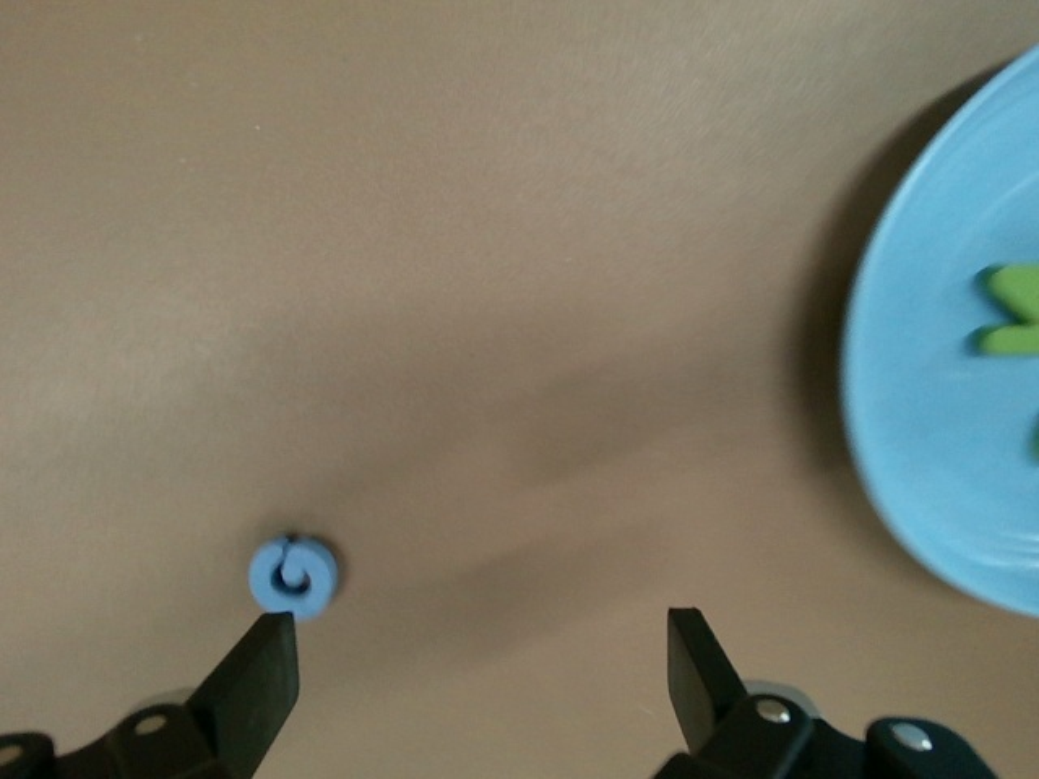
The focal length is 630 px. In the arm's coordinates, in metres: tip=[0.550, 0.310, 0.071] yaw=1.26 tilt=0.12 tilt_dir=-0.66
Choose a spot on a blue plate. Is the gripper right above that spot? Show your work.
Blue plate: pixel (926, 438)
Where the gripper would land: (500, 508)
Gap right in the image: about 0.149 m
Gap up in the image: about 0.029 m
Image right, in the arm's axes = (cos(yaw), sin(yaw)) = (cos(1.26), sin(1.26)) = (0.306, 0.952)
Image up, in the arm's axes = (-sin(yaw), cos(yaw)) = (-0.952, 0.306)
Move = gap right * image right + gap up * image up = 0.149 * (0.306, 0.952) + 0.029 * (-0.952, 0.306) = (0.018, 0.151) m
New position = tip + move = (0.550, 0.310) + (0.018, 0.151) = (0.568, 0.461) m
Length of the move = sqrt(0.018^2 + 0.151^2) = 0.152 m
Lined up (within 0.02 m)? 0.152 >= 0.02, so no
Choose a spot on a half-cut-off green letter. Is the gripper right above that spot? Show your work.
Half-cut-off green letter: pixel (1015, 312)
Where the gripper would land: (500, 508)
Gap right in the image: about 0.176 m
Gap up in the image: about 0.072 m
Image right, in the arm's axes = (cos(yaw), sin(yaw)) = (cos(1.26), sin(1.26)) = (0.306, 0.952)
Image up, in the arm's axes = (-sin(yaw), cos(yaw)) = (-0.952, 0.306)
Move = gap right * image right + gap up * image up = 0.176 * (0.306, 0.952) + 0.072 * (-0.952, 0.306) = (-0.015, 0.190) m
New position = tip + move = (0.550, 0.310) + (-0.015, 0.190) = (0.535, 0.500) m
Length of the move = sqrt((-0.015)^2 + 0.190^2) = 0.191 m
Lined up (within 0.02 m)? 0.191 >= 0.02, so no
